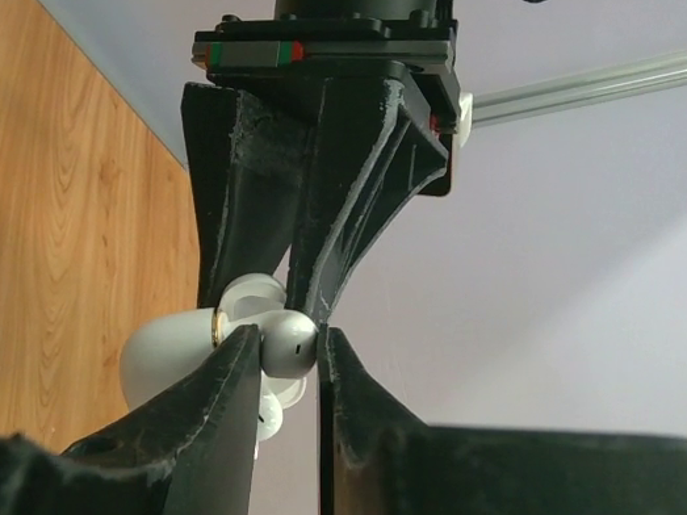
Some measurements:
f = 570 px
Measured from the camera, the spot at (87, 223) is 50.6 cm away.
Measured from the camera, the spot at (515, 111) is 79.1 cm away.
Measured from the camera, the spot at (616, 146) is 74.8 cm away.
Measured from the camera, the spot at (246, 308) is 15.6 cm away.
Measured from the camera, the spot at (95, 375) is 47.6 cm away.
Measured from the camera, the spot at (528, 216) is 73.5 cm away.
